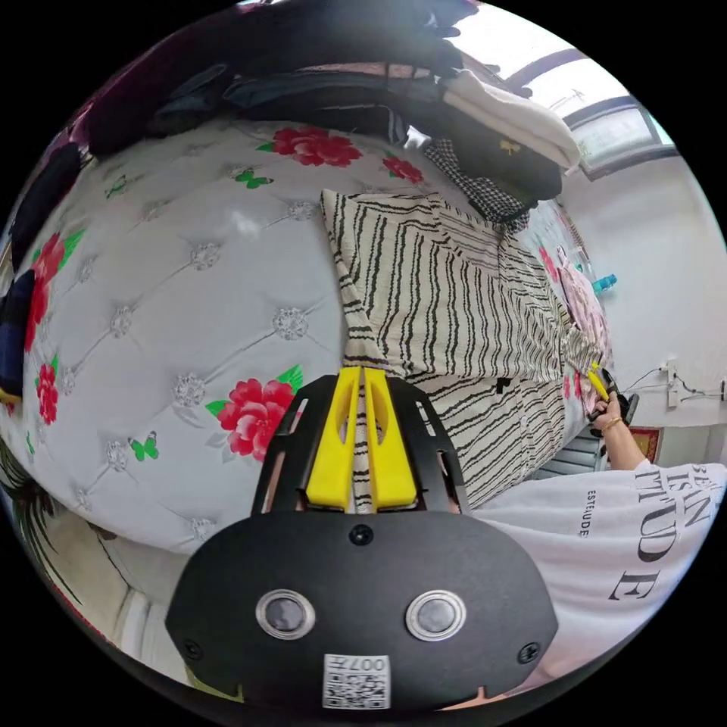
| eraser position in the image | no eraser in this image |
| pixel (475, 321) → pixel (504, 370) length | 8.5 cm |
| pixel (338, 469) distance to camera | 6.9 cm |
